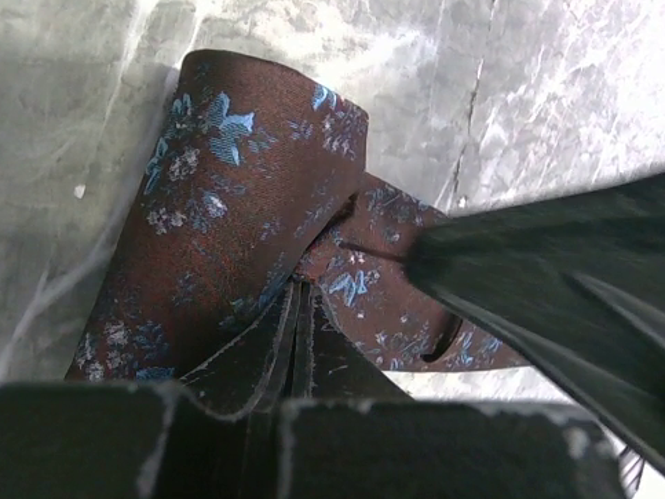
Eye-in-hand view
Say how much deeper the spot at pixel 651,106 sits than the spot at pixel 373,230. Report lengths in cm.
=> Approximately 23.5 cm
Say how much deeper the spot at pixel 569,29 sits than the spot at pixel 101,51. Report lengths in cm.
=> Approximately 16.4 cm
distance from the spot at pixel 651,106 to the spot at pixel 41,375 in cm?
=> Approximately 45.4 cm
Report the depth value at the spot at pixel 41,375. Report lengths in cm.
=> Approximately 12.0 cm
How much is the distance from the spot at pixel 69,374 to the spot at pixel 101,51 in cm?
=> Approximately 6.9 cm
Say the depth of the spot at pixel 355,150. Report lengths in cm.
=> Approximately 13.7 cm
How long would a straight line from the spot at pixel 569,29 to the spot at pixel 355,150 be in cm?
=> Approximately 20.3 cm
